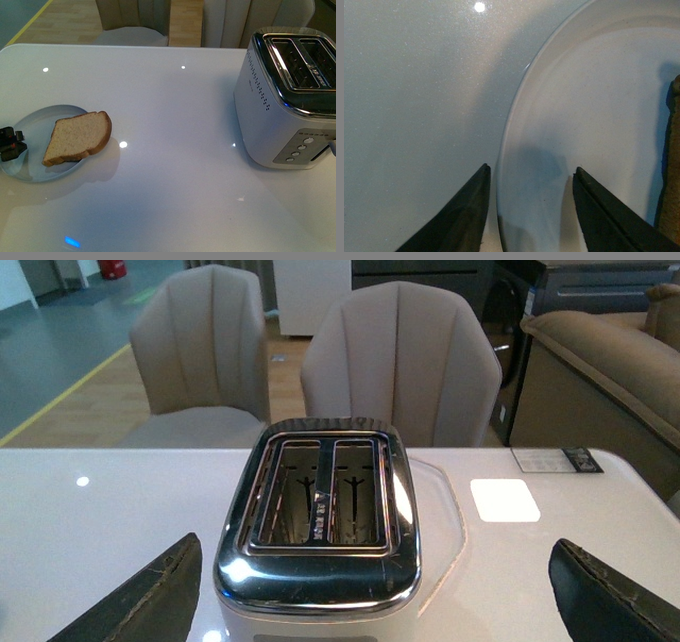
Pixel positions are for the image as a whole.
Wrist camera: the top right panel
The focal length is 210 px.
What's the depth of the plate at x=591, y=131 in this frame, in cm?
11.0 cm.
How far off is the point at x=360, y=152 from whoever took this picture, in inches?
3.9 in.
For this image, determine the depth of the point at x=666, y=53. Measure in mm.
119 mm.
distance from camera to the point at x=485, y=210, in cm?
9.0 cm.
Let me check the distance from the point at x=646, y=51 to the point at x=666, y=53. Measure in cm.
1.2 cm.
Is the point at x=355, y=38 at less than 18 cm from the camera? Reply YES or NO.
YES.
